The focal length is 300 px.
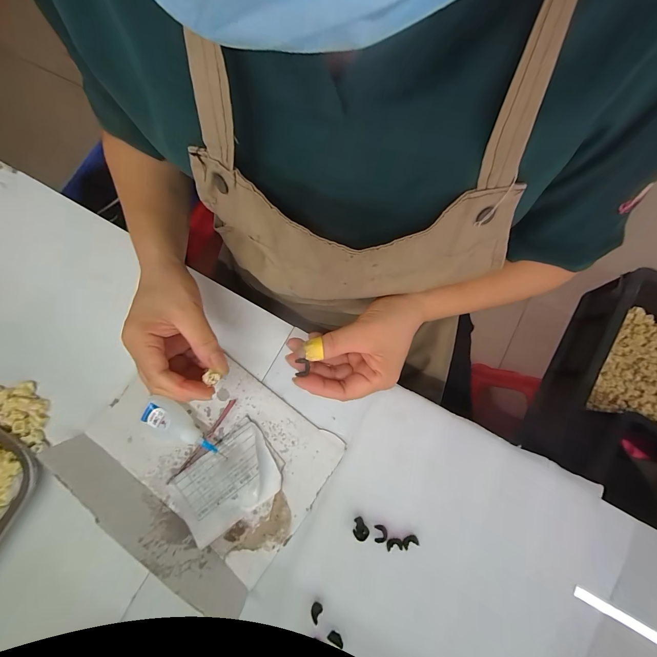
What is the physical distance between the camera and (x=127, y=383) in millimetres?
328

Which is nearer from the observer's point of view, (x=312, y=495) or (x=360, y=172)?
(x=360, y=172)

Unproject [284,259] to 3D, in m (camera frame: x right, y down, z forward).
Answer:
(-0.033, -0.052, 0.221)

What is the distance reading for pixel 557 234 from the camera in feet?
0.784

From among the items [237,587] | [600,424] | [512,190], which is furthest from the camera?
[600,424]

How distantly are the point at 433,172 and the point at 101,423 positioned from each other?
0.389 metres

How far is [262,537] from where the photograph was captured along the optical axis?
11.65 inches

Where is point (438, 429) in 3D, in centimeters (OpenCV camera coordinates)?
(11.5, 10.5, 30.8)

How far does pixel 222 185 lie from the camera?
20.5 centimetres

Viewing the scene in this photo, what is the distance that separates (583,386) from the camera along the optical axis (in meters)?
0.490

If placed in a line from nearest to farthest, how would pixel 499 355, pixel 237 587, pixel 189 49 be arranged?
1. pixel 189 49
2. pixel 237 587
3. pixel 499 355

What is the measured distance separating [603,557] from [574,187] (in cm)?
35.3

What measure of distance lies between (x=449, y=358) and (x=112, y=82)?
45.5 centimetres

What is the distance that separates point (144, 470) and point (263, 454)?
128mm

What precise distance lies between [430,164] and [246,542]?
1.198ft

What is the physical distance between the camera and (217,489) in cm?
30.2

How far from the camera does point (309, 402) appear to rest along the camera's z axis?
0.320 meters

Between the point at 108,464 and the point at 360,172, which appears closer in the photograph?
the point at 360,172

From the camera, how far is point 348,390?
24.6cm

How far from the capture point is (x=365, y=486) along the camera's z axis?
0.999 feet

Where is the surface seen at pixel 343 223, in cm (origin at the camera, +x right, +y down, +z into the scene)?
(1.0, -7.4, 20.8)

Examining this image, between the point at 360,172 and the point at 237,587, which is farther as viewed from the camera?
the point at 237,587

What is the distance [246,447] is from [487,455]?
24.6cm
